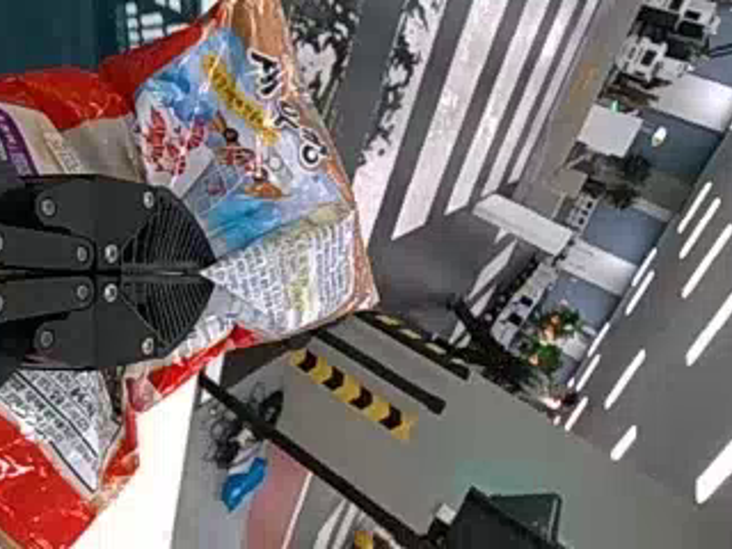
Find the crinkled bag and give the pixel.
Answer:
(257,161)

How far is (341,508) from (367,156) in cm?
558.7

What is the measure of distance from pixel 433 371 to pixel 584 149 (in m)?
6.99

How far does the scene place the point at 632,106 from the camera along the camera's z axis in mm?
8210

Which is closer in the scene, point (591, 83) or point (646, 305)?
point (591, 83)

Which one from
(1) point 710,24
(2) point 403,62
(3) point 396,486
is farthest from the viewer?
(1) point 710,24

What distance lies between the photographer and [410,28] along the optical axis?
2.22 metres

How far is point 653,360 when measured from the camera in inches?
283.15

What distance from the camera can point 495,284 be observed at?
8.93 metres

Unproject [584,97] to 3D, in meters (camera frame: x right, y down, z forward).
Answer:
(2.908, -2.365, 6.574)

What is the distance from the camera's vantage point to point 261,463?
10.029 ft

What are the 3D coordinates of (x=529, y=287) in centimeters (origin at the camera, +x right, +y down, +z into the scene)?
(363.9, 28.3, 1106.2)

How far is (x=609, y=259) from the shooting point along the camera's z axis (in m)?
13.40

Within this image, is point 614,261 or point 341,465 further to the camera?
point 614,261

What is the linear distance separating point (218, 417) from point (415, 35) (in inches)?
81.05

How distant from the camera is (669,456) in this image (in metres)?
4.72

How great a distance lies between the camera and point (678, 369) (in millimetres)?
5896

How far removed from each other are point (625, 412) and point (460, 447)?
5551mm
